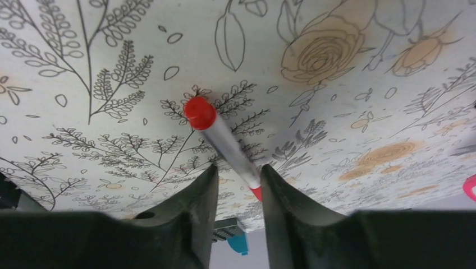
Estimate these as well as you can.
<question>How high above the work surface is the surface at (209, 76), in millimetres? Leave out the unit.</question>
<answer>0</answer>
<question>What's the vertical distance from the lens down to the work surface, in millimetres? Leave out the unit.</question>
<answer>55</answer>
